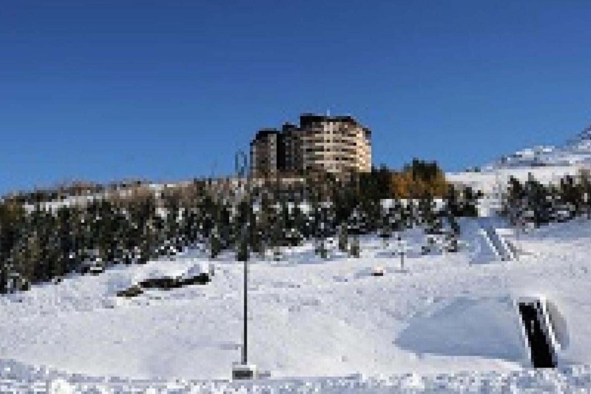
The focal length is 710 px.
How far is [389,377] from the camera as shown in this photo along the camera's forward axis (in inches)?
629

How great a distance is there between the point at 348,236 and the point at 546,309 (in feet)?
120

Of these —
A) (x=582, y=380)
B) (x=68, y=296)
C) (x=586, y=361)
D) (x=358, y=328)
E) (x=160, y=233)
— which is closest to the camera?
(x=582, y=380)

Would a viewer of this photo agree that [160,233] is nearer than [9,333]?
No

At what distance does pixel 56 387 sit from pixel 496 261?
143 ft

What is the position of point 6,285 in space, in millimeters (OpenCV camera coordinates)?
(-27141, 8336, 65771)

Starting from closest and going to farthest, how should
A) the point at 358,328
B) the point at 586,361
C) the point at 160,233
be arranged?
1. the point at 586,361
2. the point at 358,328
3. the point at 160,233

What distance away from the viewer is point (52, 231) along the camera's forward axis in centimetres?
7507

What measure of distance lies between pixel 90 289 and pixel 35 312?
534cm

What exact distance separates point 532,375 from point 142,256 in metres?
57.7

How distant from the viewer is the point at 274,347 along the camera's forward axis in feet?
112

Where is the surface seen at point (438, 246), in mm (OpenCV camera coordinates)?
(12808, 4455, 63886)

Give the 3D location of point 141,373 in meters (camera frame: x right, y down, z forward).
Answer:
(-6.89, 7.92, 31.52)

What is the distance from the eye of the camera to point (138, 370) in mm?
32202

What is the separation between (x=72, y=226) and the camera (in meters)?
76.6

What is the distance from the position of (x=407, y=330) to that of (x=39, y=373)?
18.1m

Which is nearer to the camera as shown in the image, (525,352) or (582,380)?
(582,380)

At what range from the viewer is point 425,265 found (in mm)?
56156

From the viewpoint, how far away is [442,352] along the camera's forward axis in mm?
33363

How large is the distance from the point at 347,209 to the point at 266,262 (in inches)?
722

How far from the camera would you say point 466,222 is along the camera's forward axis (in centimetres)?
7544

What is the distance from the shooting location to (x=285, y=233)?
234 ft

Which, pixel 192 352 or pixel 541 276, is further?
pixel 541 276
